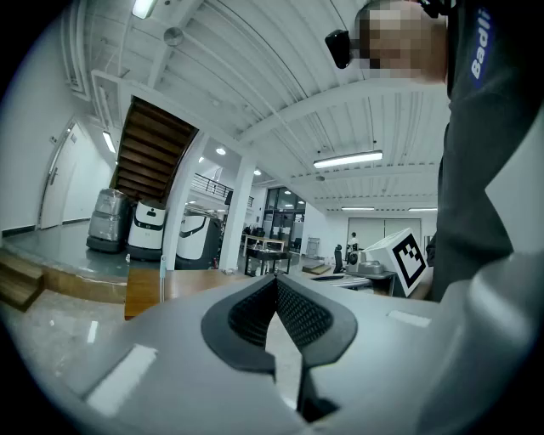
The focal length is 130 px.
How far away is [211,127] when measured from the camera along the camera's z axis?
166.7cm

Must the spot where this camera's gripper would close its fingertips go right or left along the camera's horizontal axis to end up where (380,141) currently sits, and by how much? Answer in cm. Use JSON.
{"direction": "right", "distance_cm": 174.1}

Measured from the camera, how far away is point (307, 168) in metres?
2.96

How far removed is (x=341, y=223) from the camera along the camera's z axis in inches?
205.75

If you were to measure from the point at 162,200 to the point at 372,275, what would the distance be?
12.587 ft

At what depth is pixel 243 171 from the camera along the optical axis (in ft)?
7.51

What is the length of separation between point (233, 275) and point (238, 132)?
226.9 cm

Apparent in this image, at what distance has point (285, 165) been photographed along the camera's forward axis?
298.5 centimetres

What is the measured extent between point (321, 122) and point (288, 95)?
0.63 meters

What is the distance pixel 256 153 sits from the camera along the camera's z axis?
246.4 centimetres

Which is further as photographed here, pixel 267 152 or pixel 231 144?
pixel 267 152

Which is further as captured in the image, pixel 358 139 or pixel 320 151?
pixel 320 151

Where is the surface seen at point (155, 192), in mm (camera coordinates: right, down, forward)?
(-2867, -511, 2428)

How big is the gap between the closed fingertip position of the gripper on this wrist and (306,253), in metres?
6.09

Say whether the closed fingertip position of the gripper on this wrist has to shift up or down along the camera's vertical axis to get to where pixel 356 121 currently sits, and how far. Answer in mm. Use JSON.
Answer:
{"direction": "up", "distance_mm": 1369}

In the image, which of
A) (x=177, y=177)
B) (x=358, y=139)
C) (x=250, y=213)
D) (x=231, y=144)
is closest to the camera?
(x=358, y=139)

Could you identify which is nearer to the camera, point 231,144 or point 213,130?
point 213,130

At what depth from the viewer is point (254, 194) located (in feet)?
20.15

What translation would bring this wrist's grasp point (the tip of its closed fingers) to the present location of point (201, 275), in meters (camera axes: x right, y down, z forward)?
(-0.634, 0.485, 0.847)

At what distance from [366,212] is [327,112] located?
4894 millimetres

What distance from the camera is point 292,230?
582.5 cm

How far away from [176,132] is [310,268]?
5.39m

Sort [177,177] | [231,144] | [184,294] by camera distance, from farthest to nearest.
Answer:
[177,177] → [231,144] → [184,294]

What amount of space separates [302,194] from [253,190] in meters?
2.93

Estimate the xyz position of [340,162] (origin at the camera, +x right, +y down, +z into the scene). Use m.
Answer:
(1.112, -0.859, 1.942)

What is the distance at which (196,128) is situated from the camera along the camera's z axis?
1.78 metres

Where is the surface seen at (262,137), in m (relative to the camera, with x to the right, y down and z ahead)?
(-0.227, -1.418, 2.166)
